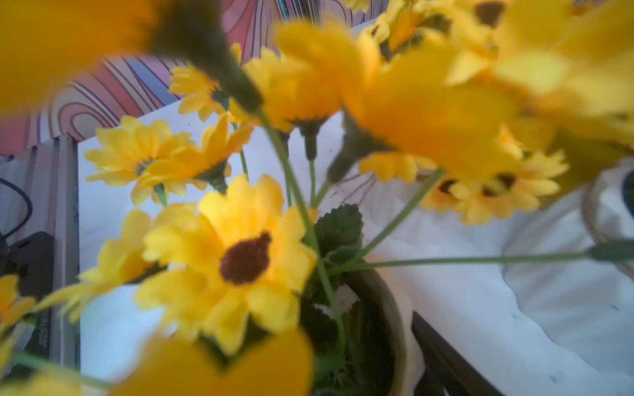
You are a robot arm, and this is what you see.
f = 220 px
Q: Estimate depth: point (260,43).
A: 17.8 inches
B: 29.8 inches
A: A: 17.8 inches
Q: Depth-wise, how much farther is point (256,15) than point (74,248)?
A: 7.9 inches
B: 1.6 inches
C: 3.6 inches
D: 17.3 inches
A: A: 7.9 inches
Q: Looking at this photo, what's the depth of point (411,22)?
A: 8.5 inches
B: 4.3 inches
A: B: 4.3 inches
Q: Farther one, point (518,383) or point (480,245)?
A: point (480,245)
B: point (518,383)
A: A: point (480,245)
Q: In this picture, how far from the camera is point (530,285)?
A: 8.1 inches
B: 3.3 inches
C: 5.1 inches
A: C: 5.1 inches
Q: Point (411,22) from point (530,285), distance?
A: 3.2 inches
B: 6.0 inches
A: B: 6.0 inches
